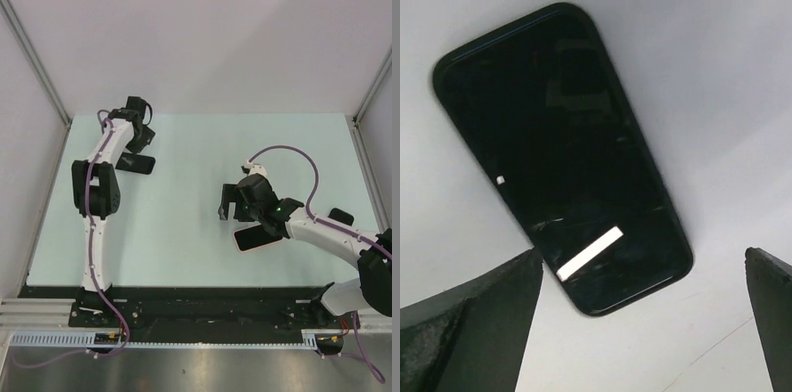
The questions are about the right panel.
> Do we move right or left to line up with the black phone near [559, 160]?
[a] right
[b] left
b
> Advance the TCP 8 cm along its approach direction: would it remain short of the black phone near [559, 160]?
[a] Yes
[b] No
b
